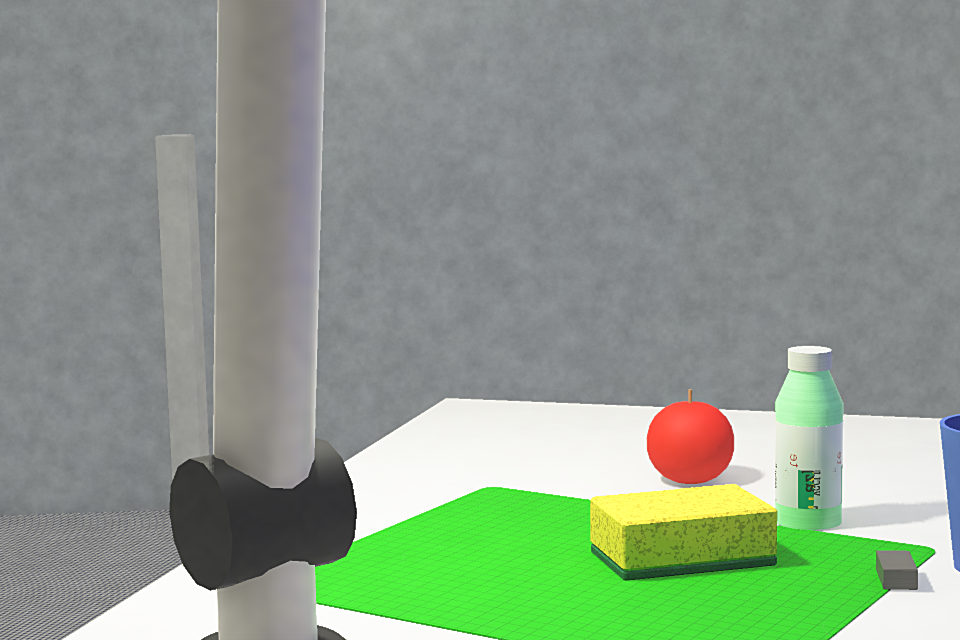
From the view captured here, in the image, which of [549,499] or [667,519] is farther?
[549,499]

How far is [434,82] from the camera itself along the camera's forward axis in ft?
14.62

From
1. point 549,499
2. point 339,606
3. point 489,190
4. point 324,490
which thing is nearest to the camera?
point 324,490

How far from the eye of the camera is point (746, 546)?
1.11m

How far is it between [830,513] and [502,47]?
3.37 metres

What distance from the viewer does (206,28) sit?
440.1 cm

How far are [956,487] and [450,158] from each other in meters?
3.47

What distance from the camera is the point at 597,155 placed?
14.793 ft

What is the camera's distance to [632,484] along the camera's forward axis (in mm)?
1335

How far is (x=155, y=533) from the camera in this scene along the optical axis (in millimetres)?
4364

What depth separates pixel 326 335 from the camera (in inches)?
178.80

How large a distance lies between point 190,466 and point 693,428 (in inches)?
21.53

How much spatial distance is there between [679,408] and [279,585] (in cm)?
53.5

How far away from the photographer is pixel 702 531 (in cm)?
109.6

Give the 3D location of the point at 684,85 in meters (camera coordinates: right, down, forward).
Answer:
(0.540, -0.619, 4.493)

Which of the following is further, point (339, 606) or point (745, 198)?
point (745, 198)

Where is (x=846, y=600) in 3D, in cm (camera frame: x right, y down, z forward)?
(22.4, 17.2, 104.1)
